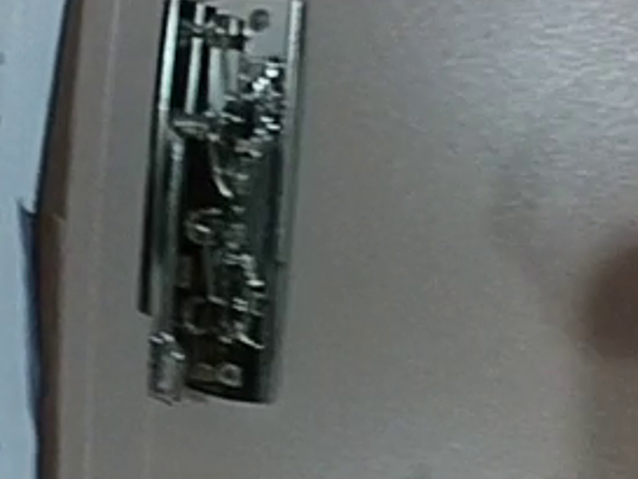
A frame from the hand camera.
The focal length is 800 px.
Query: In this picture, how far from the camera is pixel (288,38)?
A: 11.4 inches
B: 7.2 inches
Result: B
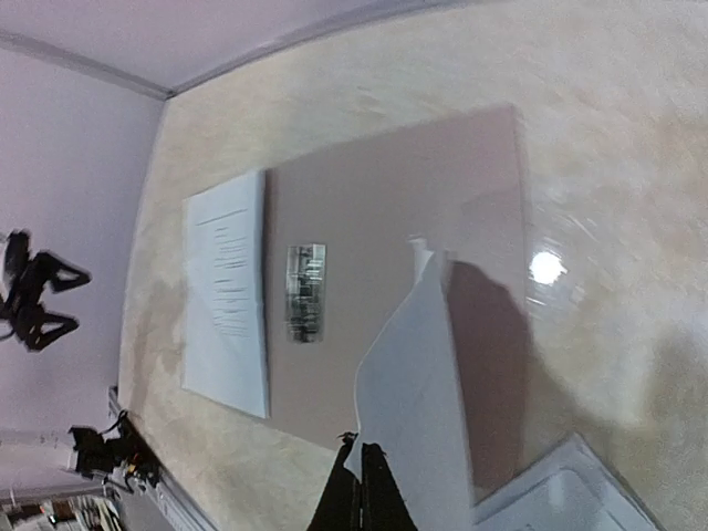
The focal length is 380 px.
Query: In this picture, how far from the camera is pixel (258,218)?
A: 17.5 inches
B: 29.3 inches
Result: A
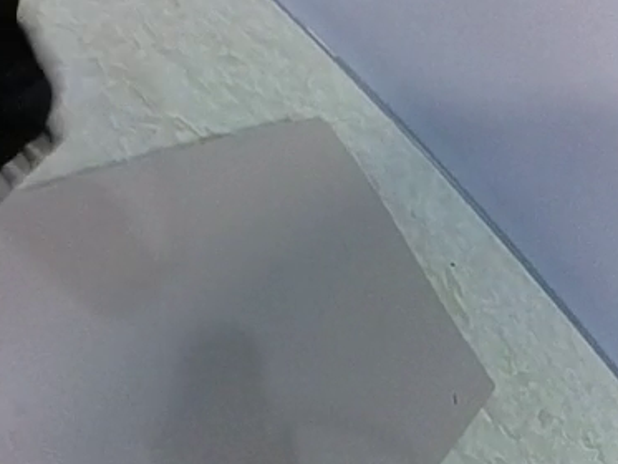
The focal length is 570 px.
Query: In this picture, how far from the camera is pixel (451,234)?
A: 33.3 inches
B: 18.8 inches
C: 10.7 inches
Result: B
